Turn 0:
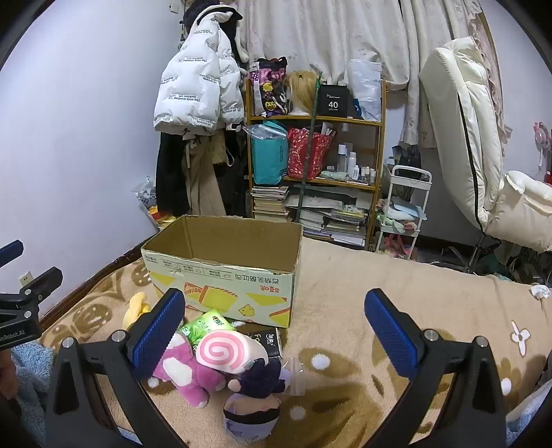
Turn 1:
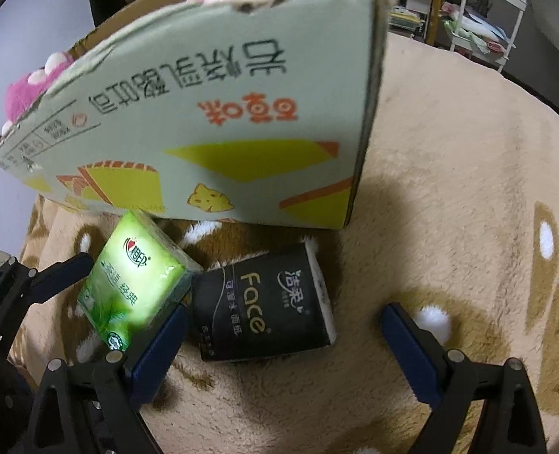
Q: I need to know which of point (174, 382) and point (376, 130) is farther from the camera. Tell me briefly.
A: Point (376, 130) is deeper.
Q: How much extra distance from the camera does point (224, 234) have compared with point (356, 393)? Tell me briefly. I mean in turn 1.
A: 4.2 centimetres farther.
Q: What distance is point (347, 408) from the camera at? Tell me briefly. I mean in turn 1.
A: Point (347, 408) sits about 9.6 centimetres away.
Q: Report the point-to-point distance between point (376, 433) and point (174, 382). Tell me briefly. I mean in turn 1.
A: That's roughly 12.1 centimetres.
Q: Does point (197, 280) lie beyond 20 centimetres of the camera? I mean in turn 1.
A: No
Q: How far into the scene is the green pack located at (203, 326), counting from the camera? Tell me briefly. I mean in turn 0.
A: Somewhere near 27.0 centimetres.
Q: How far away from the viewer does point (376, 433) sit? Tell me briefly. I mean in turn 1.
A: I'd say 8.7 centimetres.
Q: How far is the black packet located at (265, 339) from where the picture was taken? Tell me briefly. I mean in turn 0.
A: Maybe 26.3 centimetres.
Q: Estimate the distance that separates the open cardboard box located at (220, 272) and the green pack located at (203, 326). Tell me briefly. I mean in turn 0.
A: Just about 8.8 centimetres.
